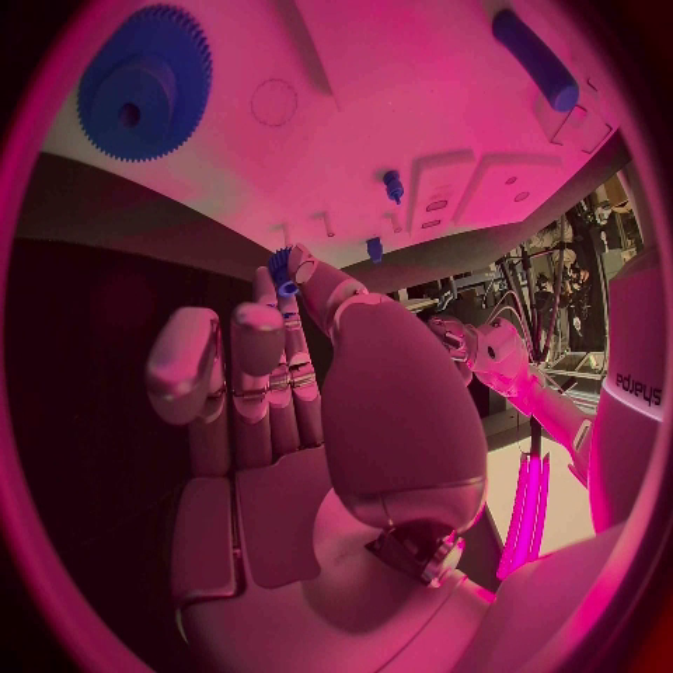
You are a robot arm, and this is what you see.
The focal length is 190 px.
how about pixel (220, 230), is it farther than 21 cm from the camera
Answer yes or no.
No.
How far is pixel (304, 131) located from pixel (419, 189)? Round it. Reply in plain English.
My estimate is 11 cm.
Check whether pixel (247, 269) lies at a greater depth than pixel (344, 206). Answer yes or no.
Yes.
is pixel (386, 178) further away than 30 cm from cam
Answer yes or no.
No.
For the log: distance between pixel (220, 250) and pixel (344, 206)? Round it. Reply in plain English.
Around 14 cm, point to point.
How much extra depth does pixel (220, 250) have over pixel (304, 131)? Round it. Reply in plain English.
Roughly 10 cm.
